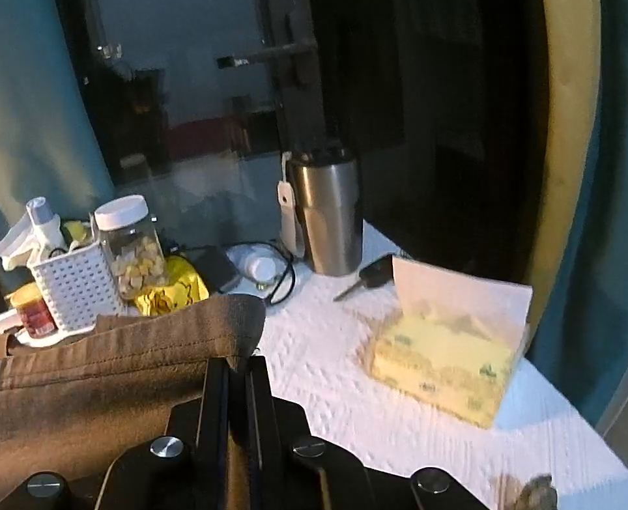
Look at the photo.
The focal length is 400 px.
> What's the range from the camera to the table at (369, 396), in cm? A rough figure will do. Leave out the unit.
34
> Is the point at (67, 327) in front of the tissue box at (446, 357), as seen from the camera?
No
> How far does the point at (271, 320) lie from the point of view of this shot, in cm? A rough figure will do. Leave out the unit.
45
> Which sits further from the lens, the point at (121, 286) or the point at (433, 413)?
point at (121, 286)
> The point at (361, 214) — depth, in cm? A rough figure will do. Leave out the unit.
50
